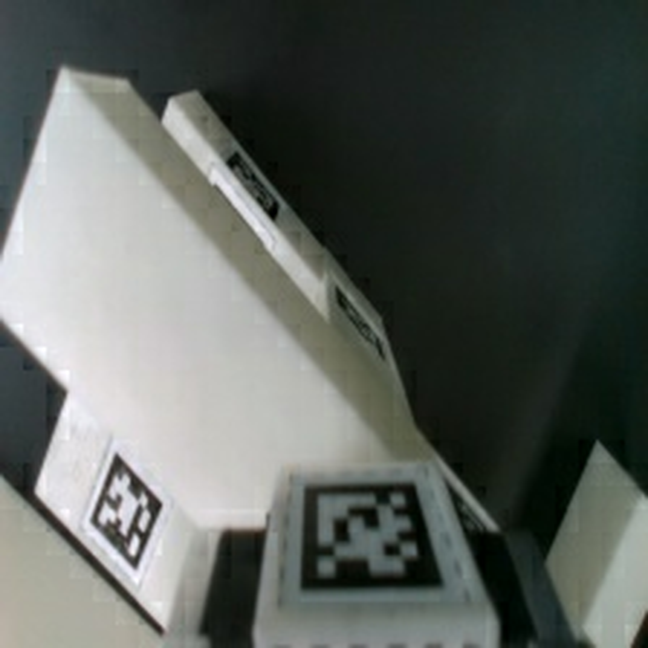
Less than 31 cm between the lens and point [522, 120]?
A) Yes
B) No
A
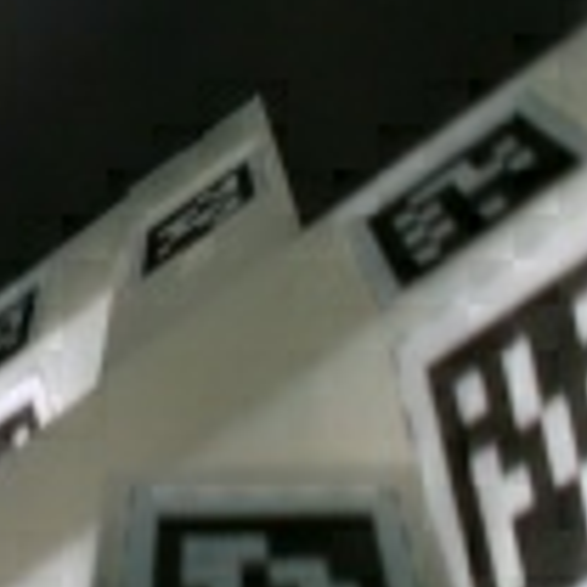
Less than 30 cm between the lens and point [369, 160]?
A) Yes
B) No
A
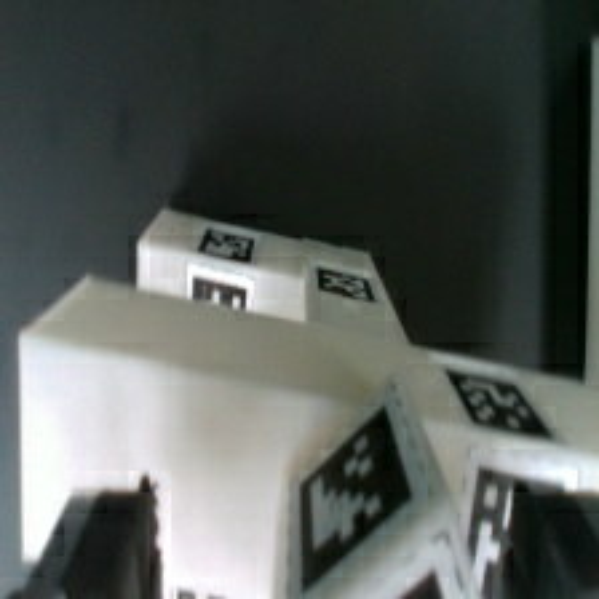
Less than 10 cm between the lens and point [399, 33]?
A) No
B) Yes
A
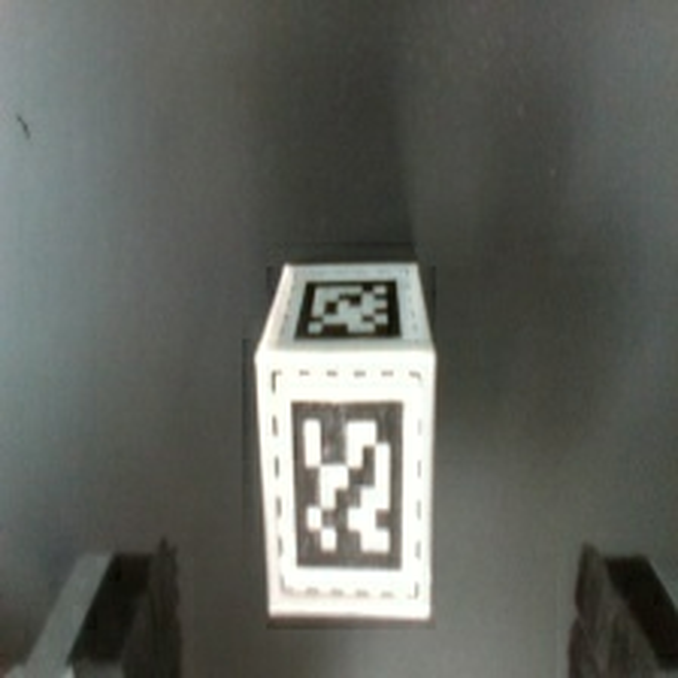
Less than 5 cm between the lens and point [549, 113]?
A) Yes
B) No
B
